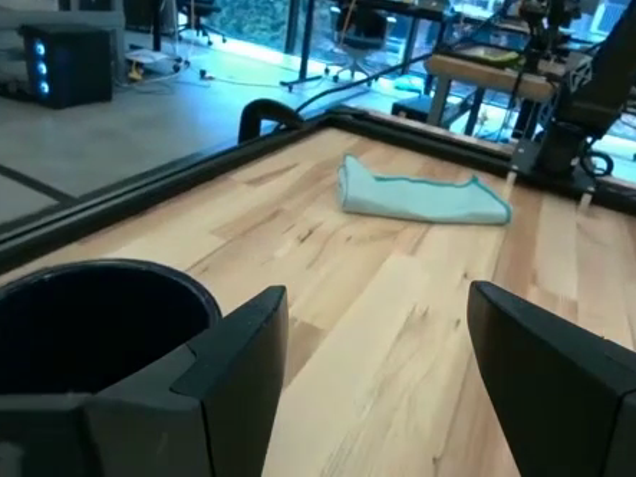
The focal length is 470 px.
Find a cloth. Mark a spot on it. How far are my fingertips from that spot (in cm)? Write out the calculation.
Where the fingertips would meet: at (376, 304), depth ~ 11.0 cm
Cloth: at (396, 197), depth ~ 54.5 cm
Forward = object depth - fingertip depth = 54.5 - 11.0 = 43.5 cm
Right of the fingertips ~ 6.4 cm
Down from the fingertips ~ -4.9 cm
Total distance = sqrt(forward**2 + right**2 + down**2) = sqrt(43.5**2 + 6.4**2 + (-4.9)**2) = 44.2 cm
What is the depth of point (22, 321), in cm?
20.5
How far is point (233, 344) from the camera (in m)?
0.074
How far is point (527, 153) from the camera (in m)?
0.757
